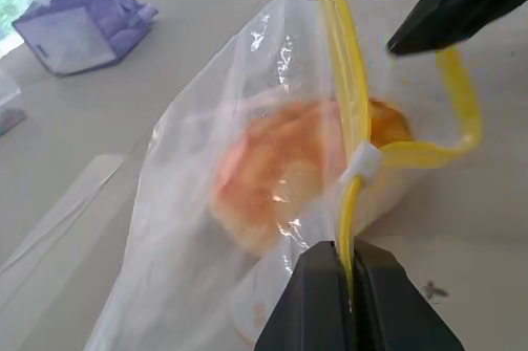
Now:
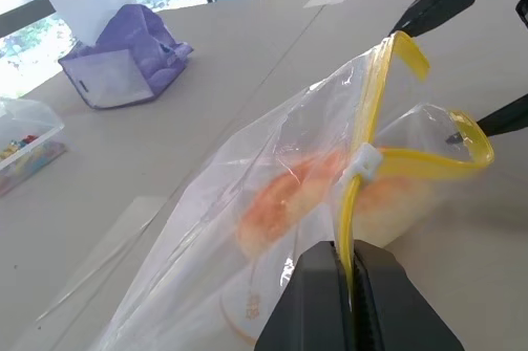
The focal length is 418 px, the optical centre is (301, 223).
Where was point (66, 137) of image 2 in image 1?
[24, 103]
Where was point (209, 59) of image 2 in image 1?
[175, 20]
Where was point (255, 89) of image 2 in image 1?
[221, 45]
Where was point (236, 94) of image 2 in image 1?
[201, 51]
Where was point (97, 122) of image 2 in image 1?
[58, 88]
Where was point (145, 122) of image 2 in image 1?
[108, 84]
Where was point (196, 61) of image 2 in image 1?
[162, 23]
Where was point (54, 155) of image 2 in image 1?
[12, 123]
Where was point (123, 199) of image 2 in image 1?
[82, 159]
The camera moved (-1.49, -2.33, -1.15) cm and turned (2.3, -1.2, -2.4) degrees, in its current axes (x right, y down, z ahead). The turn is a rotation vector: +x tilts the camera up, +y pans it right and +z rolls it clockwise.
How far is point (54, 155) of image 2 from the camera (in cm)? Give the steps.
In image 1: (12, 123)
Lens distortion: too large to triangulate
Depth ≈ 40.8 cm
